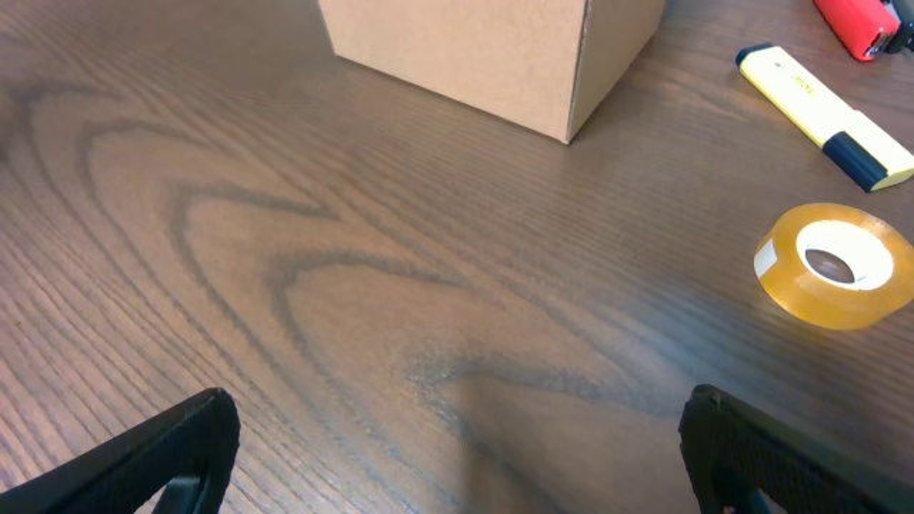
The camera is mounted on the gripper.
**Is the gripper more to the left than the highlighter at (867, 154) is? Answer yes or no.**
yes

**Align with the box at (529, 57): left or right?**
Right, I think.

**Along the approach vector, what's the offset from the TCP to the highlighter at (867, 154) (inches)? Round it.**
Around 6 inches forward.

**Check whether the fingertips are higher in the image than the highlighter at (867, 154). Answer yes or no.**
No.

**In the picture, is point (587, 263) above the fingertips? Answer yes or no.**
Yes.

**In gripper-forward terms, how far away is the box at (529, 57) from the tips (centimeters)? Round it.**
19 centimeters in the pointing direction.

